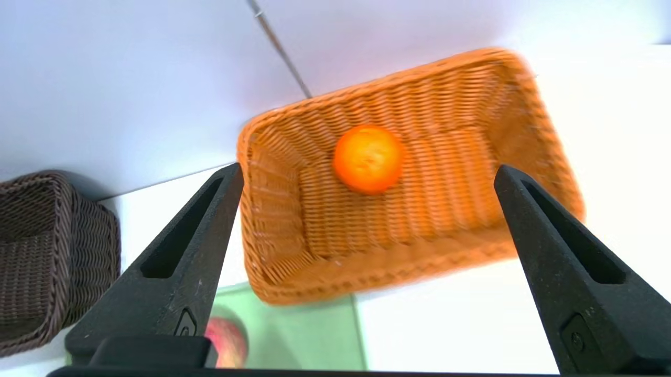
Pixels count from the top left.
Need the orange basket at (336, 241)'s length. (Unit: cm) It measures roughly 29.0 centimeters.
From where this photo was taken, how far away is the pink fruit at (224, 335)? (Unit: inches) Maybe 13.5 inches.
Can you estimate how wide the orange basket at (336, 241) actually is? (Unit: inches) It measures about 7.6 inches.
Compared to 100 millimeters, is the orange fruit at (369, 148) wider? no
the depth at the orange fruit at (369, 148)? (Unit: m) Close to 0.322 meters.
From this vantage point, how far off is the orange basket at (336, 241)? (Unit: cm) Around 38.0 centimeters.
